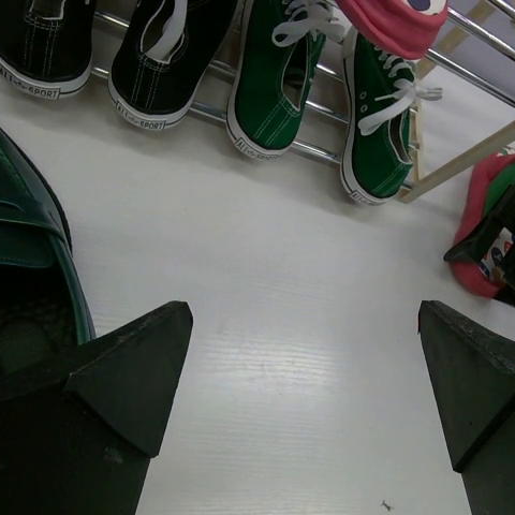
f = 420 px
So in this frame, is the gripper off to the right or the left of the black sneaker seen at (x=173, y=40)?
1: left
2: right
2
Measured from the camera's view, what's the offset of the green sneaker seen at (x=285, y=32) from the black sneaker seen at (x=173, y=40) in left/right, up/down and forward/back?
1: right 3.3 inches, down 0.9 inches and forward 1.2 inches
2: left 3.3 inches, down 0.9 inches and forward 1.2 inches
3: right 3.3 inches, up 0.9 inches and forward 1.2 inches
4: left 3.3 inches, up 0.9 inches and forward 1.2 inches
3
